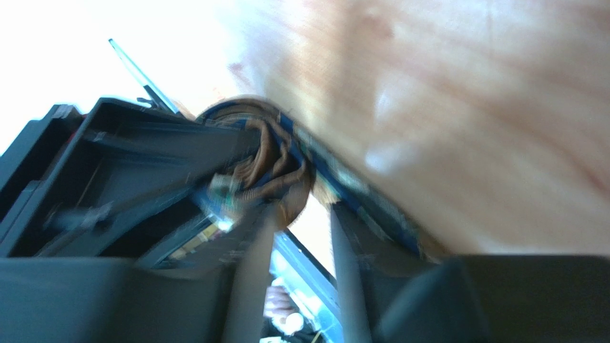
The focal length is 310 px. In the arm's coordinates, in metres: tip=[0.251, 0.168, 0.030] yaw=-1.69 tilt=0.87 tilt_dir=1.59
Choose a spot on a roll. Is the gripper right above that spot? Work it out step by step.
Roll: pixel (266, 154)
Spot straight below the gripper: (299, 205)
Error right in the image: about -0.022 m
Error up in the image: about 0.019 m
Image right, in the arm's axes = (cos(yaw), sin(yaw)) = (cos(-1.69), sin(-1.69)) = (-0.119, -0.993)
Image up, in the arm's axes = (-sin(yaw), cos(yaw)) = (0.993, -0.119)
Move = error right * image right + error up * image up = -0.022 * (-0.119, -0.993) + 0.019 * (0.993, -0.119) = (0.021, 0.020) m
New position = tip + move = (0.251, 0.168) + (0.021, 0.020) = (0.272, 0.188) m
Distance to move = sqrt(0.021^2 + 0.020^2) = 0.029 m
Lined up (within 0.02 m)? 0.029 >= 0.02, so no
